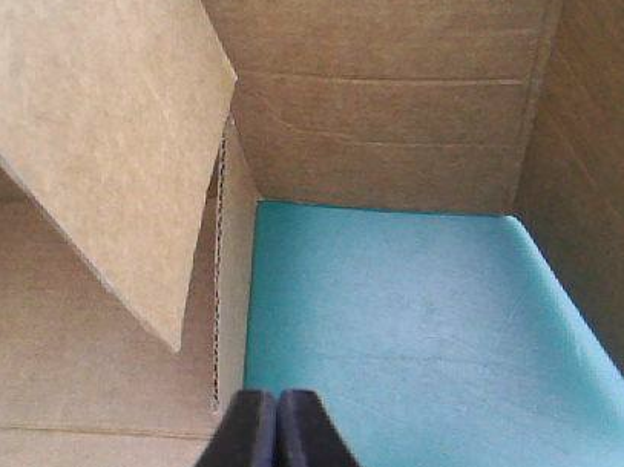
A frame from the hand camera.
sensor-to-point at 560,127 distance: 9.3 in.
the point at 518,450 z-depth: 10.9 in.
farther from camera (the point at 431,35 vs the point at 500,302): The point at 500,302.
estimated depth of the point at 615,334: 10.5 in.
